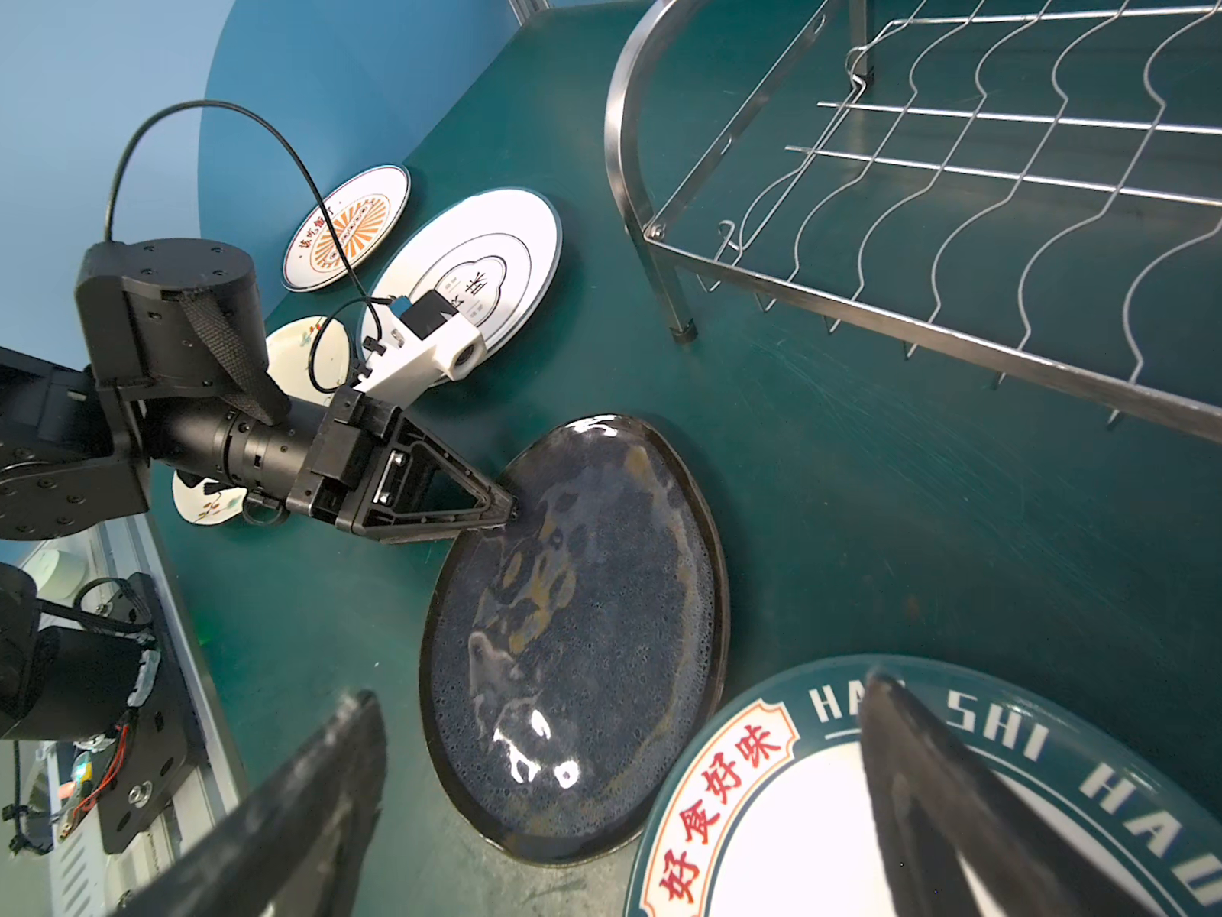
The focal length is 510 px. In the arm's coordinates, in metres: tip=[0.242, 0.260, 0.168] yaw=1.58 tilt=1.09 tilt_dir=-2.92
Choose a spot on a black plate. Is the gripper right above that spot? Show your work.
Black plate: at (577, 634)
Where the gripper would land: (741, 763)
Offset right in the picture ≈ -0.080 m
Offset up in the picture ≈ 0.056 m
Picture right, in the arm's axes = (cos(yaw), sin(yaw)) = (cos(1.58), sin(1.58)) = (-0.009, 1.000)
Picture up, in the arm's axes = (-sin(yaw), cos(yaw)) = (-1.000, -0.009)
Move = offset right · picture right + offset up · picture up = -0.080 · (-0.009, 1.000) + 0.056 · (-1.000, -0.009) = (-0.055, -0.081) m
Goal = tip + move = (0.242, 0.260) + (-0.055, -0.081) = (0.187, 0.179) m
Length of the move = √((-0.055)² + (-0.081)²) = 0.098 m
Lined up (within 0.02 m)? 0.098 ≥ 0.02, so no
